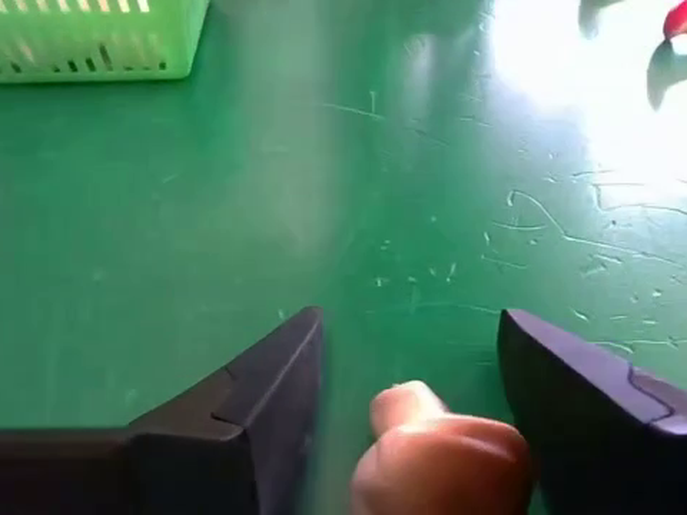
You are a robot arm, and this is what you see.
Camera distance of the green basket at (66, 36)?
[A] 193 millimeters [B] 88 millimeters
[A] 193 millimeters
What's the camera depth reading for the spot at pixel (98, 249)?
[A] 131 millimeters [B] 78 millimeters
[A] 131 millimeters
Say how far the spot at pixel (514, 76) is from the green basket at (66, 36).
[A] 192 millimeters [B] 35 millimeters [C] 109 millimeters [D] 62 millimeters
[A] 192 millimeters
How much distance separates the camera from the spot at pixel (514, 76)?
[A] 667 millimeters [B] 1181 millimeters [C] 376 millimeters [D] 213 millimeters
[D] 213 millimeters
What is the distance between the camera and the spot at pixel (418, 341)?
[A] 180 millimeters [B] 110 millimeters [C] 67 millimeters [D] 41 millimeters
[B] 110 millimeters
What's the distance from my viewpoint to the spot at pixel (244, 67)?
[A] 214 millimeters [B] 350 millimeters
[A] 214 millimeters
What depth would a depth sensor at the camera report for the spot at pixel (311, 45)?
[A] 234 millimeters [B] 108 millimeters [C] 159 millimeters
[A] 234 millimeters
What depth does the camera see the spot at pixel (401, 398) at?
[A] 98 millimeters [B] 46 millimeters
[A] 98 millimeters
